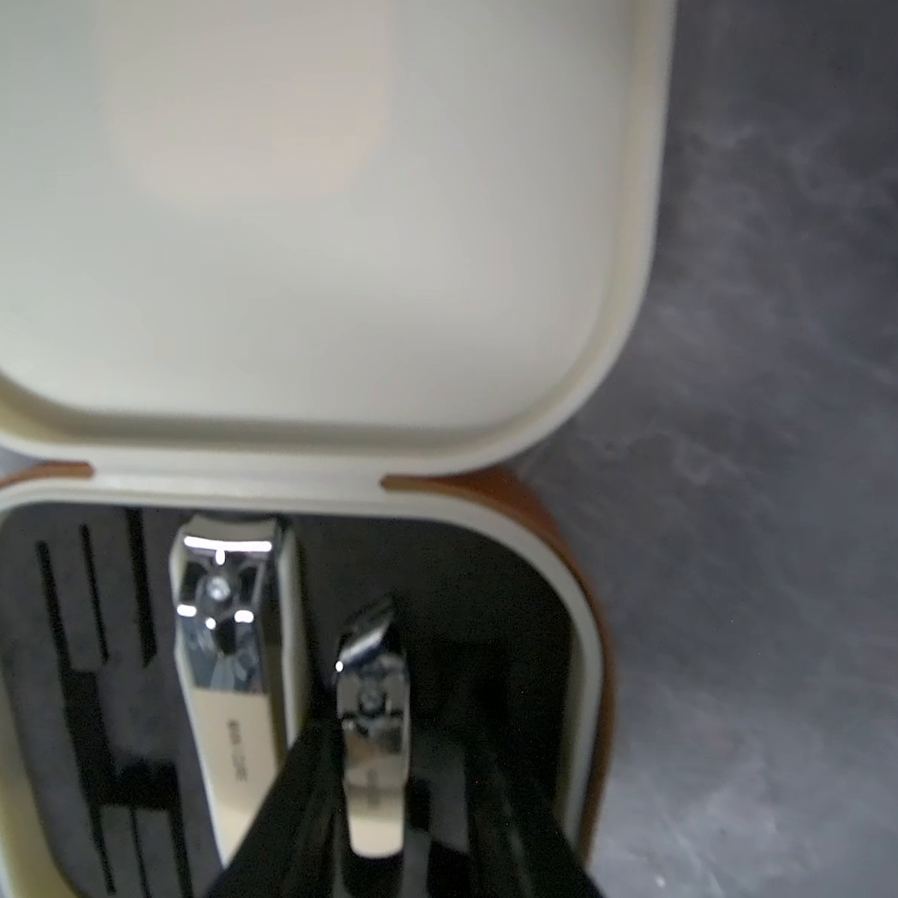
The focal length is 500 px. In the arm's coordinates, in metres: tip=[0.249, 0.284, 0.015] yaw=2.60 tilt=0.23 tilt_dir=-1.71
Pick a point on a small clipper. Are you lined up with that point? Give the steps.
Small clipper: at (373, 723)
Where the gripper would land: (382, 729)
Offset right in the picture ≈ -0.001 m
Offset up in the picture ≈ 0.009 m
Picture right, in the arm's axes = (cos(yaw), sin(yaw)) = (cos(2.60), sin(2.60)) = (-0.857, 0.516)
Picture up, in the arm's axes = (-sin(yaw), cos(yaw)) = (-0.516, -0.857)
Move = offset right × picture right + offset up × picture up = -0.001 × (-0.857, 0.516) + 0.009 × (-0.516, -0.857) = (-0.004, -0.008) m
New position = tip + move = (0.249, 0.284) + (-0.004, -0.008) = (0.245, 0.276) m
Length of the move = √((-0.004)² + (-0.008)²) = 0.009 m
Lined up (within 0.02 m)? 0.009 < 0.02, so yes
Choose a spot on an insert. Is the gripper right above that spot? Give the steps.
Insert: at (85, 622)
Where the gripper would land: (382, 729)
Offset right in the picture ≈ -0.050 m
Offset up in the picture ≈ 0.023 m
Picture right, in the arm's axes = (cos(yaw), sin(yaw)) = (cos(2.60), sin(2.60)) = (-0.857, 0.516)
Picture up, in the arm's axes = (-sin(yaw), cos(yaw)) = (-0.516, -0.857)
Move = offset right × picture right + offset up × picture up = -0.050 × (-0.857, 0.516) + 0.023 × (-0.516, -0.857) = (0.031, -0.046) m
New position = tip + move = (0.249, 0.284) + (0.031, -0.046) = (0.280, 0.238) m
Length of the move = √(0.031² + (-0.046)²) = 0.055 m
Lined up (within 0.02 m)? 0.055 ≥ 0.02, so no
